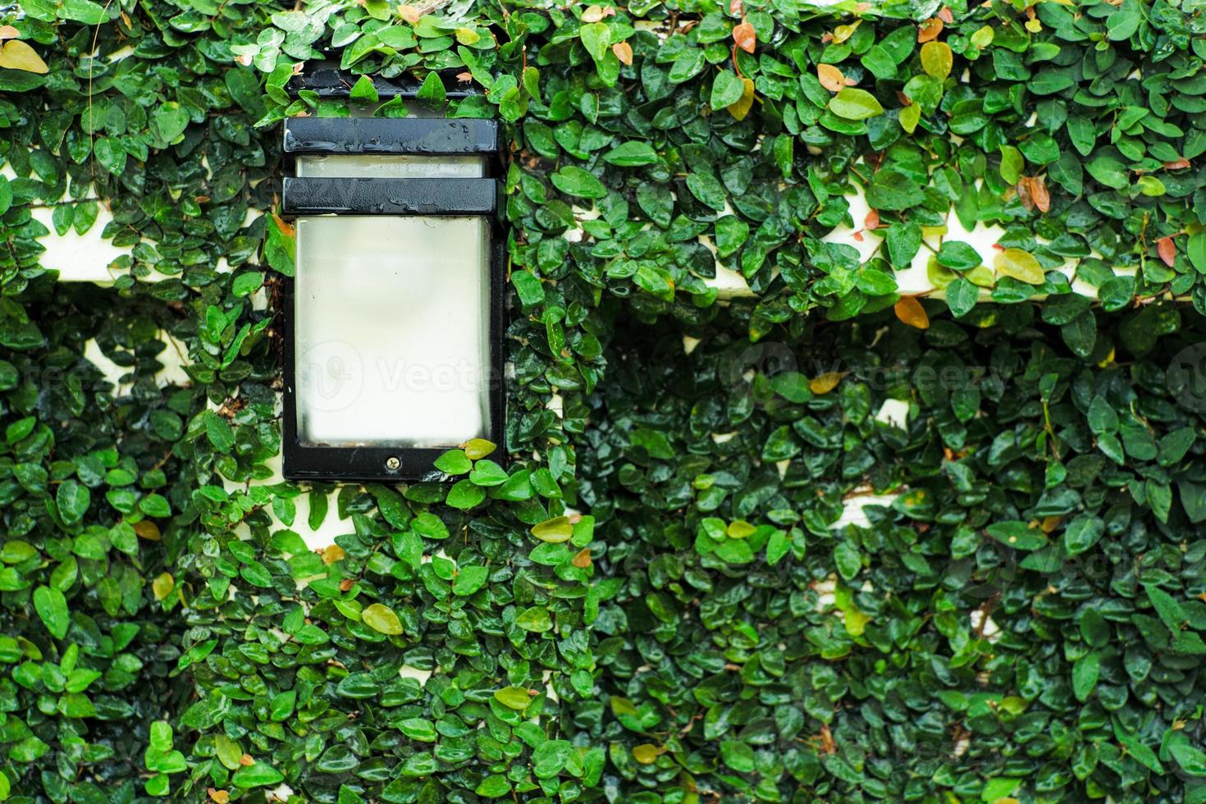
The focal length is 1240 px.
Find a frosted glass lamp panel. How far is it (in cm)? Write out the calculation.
Pixel: (392, 331)
Edge pixels: (392, 444), (395, 217)
Size in the image = √((395 - 392)² + (444 - 217)²) = 227 px
Real size ≈ 15.6 cm
Distance from the camera = focal length × real size / size in the image = 1240 × 15.6 / 227 = 85.2 cm
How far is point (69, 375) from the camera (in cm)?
98.1
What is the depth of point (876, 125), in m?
0.887
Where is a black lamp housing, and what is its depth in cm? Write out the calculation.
Pixel: (390, 202)
Edge pixels: (372, 480), (404, 86)
Size in the image = √((404 - 372)² + (480 - 86)²) = 395 px
Real size ≈ 26.6 cm
Distance from the camera = focal length × real size / size in the image = 1240 × 26.6 / 395 = 83.5 cm
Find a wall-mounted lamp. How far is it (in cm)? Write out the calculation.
Pixel: (390, 294)
Edge pixels: (379, 479), (400, 121)
Size in the image = √((400 - 379)² + (479 - 121)²) = 359 px
Real size ≈ 24.7 cm
Distance from the camera = focal length × real size / size in the image = 1240 × 24.7 / 359 = 85.3 cm
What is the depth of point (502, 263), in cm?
87.5
